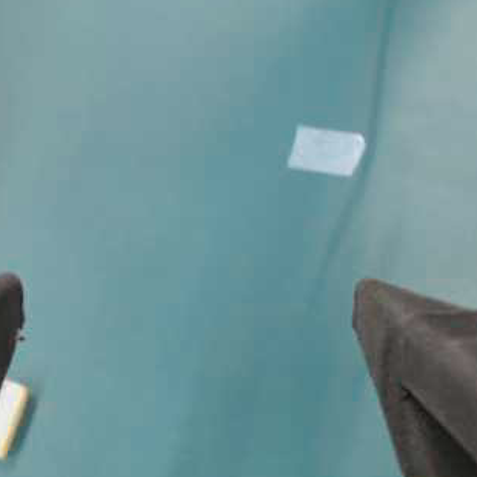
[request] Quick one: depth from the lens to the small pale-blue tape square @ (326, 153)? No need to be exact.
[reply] Somewhere near 38 cm.
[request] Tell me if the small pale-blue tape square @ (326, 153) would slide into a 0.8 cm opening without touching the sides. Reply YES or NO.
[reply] NO
